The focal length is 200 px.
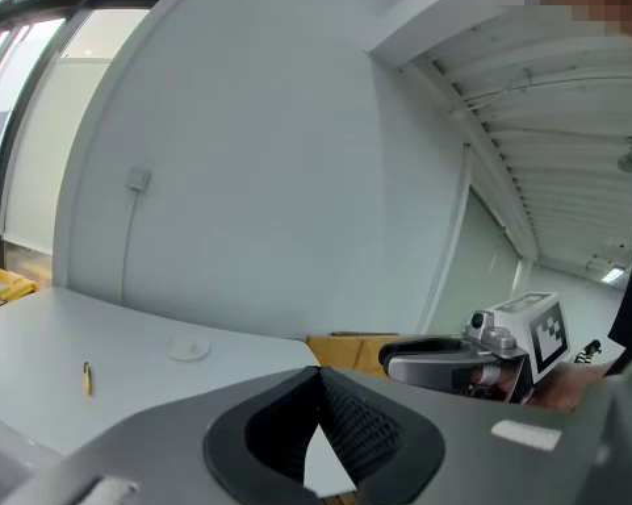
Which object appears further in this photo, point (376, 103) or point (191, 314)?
point (376, 103)

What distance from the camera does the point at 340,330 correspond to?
1132mm

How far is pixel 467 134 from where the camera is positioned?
1345 millimetres

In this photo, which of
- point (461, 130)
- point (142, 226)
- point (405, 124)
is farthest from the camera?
point (461, 130)

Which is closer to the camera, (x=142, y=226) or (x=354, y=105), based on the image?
(x=142, y=226)

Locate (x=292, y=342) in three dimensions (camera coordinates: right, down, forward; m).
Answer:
(-0.100, 0.376, 0.773)

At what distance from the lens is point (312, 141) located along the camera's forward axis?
88.9 cm

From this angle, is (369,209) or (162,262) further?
(369,209)

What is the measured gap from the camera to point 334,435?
0.078 m

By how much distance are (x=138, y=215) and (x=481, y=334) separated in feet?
3.349

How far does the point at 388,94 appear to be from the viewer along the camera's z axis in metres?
1.034

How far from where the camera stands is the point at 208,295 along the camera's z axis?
780 millimetres

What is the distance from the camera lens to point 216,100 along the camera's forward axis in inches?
26.88

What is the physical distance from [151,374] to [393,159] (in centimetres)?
145.0

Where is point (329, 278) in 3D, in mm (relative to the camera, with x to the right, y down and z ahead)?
(70, 135, 1038)

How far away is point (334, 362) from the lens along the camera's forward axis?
3.410ft

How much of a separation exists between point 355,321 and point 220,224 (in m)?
0.933

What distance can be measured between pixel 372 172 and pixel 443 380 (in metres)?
1.103

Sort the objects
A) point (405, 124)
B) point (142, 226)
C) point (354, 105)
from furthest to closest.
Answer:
point (405, 124) → point (354, 105) → point (142, 226)

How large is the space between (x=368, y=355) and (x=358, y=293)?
442mm

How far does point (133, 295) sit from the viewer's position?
2.098ft

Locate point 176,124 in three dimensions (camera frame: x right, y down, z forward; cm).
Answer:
(-55.3, -52.9, 63.7)

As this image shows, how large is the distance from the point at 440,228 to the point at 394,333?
90.8 cm
